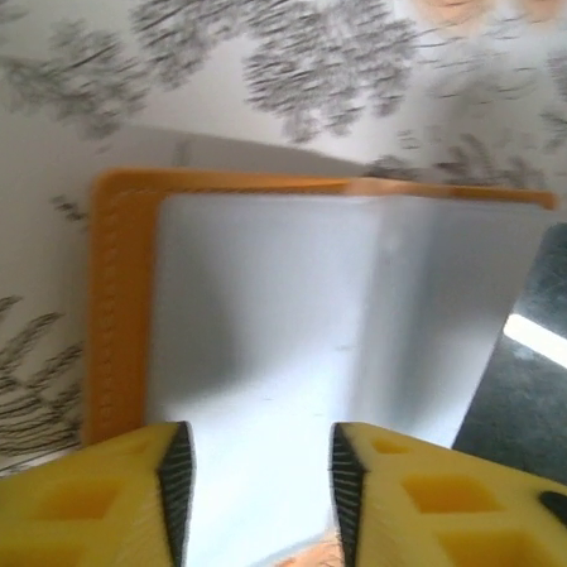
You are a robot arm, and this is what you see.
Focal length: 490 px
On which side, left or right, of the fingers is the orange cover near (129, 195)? Left
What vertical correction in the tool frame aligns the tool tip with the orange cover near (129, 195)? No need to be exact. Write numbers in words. Up: forty-four millimetres
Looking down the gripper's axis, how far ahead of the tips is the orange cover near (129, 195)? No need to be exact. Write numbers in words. Sixteen millimetres
